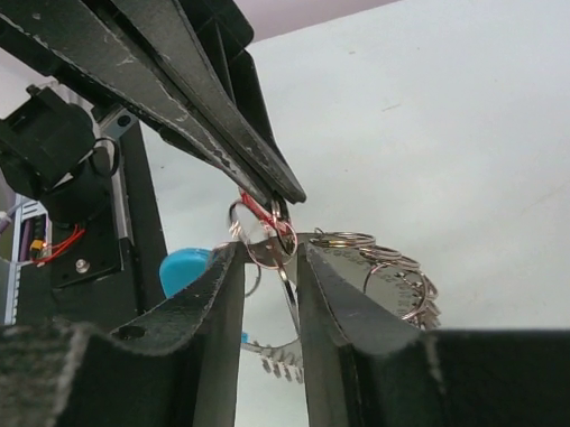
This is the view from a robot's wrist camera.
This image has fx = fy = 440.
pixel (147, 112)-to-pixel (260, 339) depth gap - 249 mm
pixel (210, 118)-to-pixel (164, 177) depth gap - 385 mm
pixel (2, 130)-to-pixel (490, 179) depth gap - 106 mm
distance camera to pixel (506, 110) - 532 mm
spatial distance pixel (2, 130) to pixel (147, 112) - 302 mm
